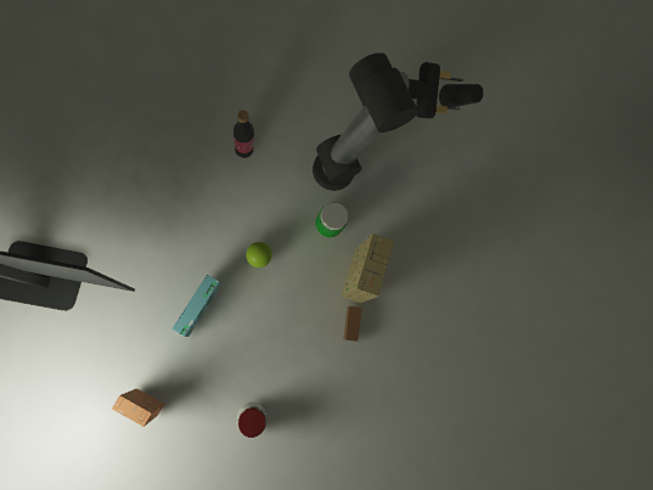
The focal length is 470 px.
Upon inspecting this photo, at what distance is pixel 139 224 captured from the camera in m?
1.368

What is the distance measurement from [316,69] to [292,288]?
2.451ft

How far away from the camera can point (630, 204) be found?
1.643 meters

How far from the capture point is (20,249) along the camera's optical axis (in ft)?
4.234

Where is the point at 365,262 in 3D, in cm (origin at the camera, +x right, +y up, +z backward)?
(10.1, -4.4, -122.8)

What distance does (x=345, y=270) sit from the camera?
1439mm

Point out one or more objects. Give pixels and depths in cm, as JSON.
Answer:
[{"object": "bottle", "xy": [243, 135], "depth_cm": 131.3}, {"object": "jar", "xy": [252, 420], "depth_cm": 120.8}, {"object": "cup", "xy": [460, 94], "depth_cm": 126.7}]

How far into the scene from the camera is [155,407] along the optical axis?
1.181 m

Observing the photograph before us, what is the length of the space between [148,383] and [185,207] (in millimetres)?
518

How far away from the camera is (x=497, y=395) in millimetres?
1436

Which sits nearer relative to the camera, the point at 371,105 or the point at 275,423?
the point at 371,105

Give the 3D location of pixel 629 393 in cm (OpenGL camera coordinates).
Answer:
(93.6, -45.9, -150.3)

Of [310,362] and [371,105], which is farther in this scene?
[310,362]

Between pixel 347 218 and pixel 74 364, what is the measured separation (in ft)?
2.839

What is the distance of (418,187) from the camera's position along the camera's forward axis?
153.4cm

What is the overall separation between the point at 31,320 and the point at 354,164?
1.014 m

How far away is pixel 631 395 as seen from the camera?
150.3 centimetres
